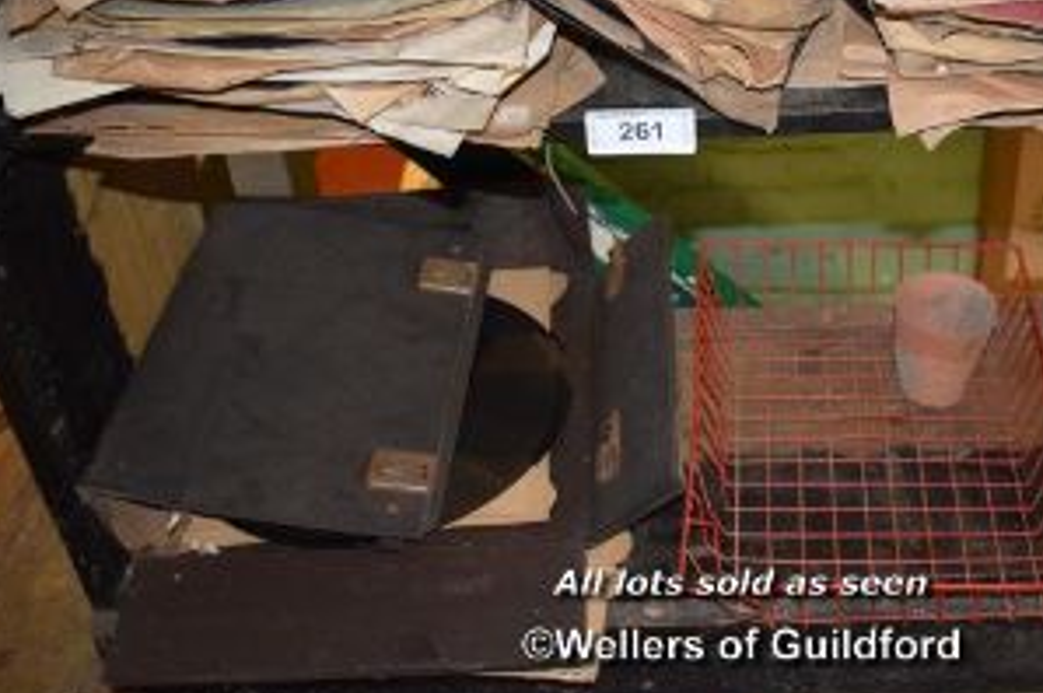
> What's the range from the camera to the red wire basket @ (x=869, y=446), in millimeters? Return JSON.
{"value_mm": 1177}
